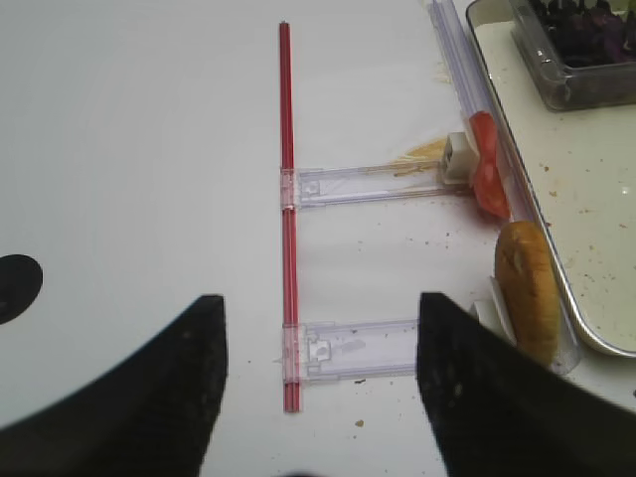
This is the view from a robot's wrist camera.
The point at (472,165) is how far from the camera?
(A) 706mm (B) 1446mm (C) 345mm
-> (C)
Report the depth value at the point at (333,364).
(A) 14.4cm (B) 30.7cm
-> (B)
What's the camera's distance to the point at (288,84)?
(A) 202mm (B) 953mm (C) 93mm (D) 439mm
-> (D)
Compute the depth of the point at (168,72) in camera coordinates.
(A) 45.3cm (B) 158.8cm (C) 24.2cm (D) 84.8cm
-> (A)
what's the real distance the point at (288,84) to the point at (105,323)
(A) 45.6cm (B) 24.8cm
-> (B)
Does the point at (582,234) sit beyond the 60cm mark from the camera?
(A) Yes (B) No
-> (B)
